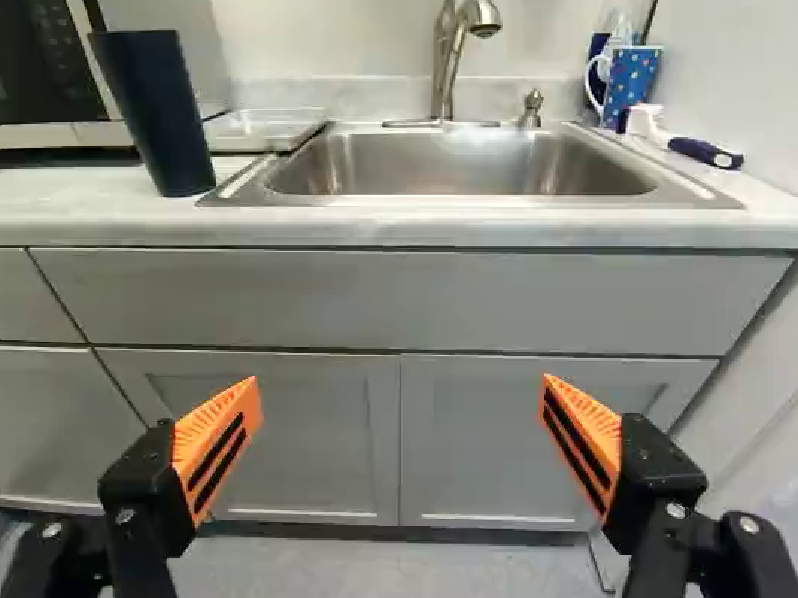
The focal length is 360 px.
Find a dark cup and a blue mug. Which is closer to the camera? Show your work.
Dark cup: at (142, 61), depth ≈ 36.2 cm
Blue mug: at (633, 69), depth ≈ 68.2 cm
Depths: 36.2 < 68.2
Closer to the camera: dark cup
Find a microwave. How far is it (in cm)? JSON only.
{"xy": [3, 8], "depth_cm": 43.6}
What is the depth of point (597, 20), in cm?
76.2
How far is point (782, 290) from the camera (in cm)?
44.2
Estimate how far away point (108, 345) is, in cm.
54.4
